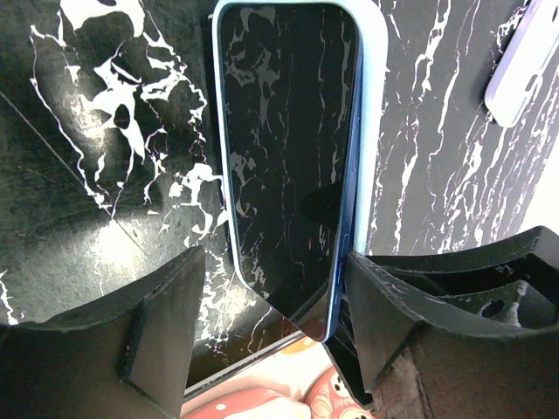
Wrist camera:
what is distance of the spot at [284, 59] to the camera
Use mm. 121 millimetres.
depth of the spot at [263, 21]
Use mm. 122 millimetres.
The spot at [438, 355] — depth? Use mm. 62 millimetres.
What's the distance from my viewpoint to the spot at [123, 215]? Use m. 0.156 metres.
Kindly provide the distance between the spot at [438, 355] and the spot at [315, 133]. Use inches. 3.3 inches.
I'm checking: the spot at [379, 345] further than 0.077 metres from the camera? Yes.
